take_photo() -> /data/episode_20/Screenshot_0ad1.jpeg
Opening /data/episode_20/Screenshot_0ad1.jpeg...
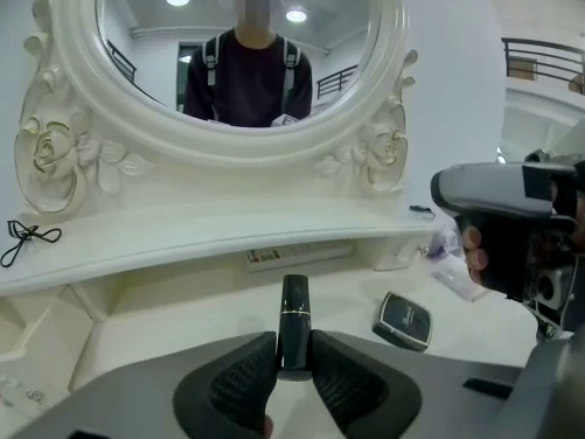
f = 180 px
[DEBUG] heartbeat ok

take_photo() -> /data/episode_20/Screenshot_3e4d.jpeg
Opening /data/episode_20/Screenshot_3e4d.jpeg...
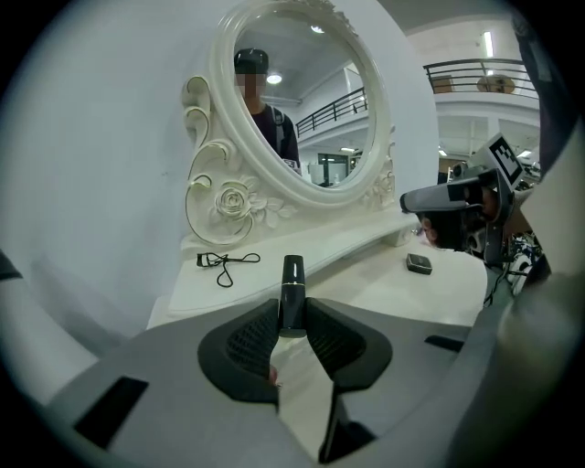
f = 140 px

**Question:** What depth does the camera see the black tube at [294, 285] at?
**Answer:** 10.8 cm.

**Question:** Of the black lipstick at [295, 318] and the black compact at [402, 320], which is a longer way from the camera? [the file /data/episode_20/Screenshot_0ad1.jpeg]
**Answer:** The black compact.

